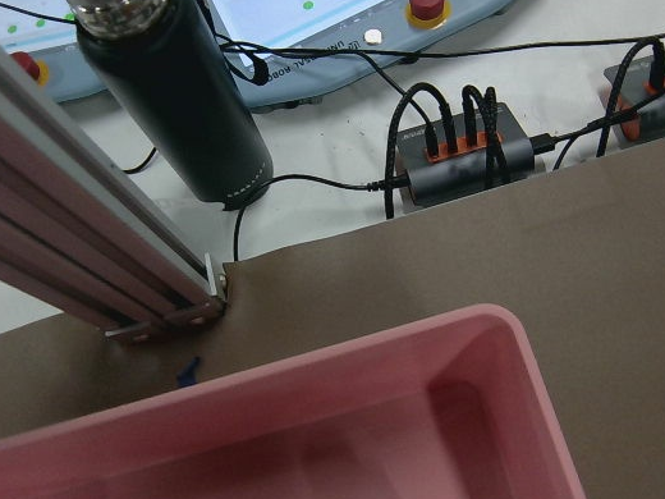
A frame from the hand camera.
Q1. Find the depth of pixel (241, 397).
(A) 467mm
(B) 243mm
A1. (B)

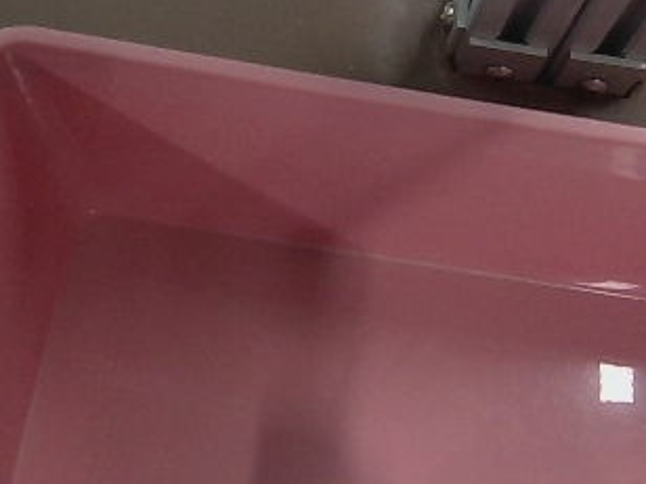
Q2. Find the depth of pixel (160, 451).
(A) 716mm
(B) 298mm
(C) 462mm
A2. (B)

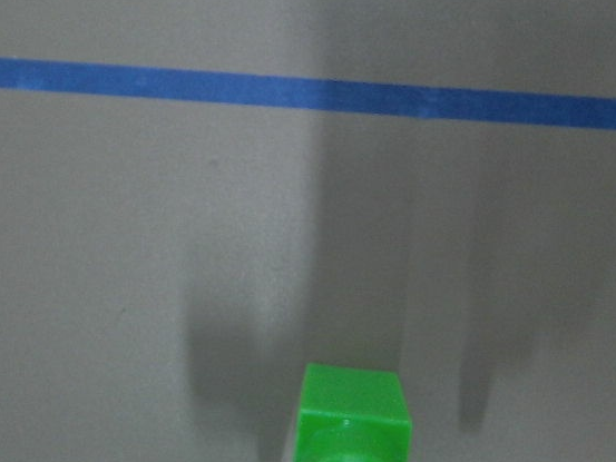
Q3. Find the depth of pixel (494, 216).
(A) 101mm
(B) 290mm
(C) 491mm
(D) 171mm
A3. (D)

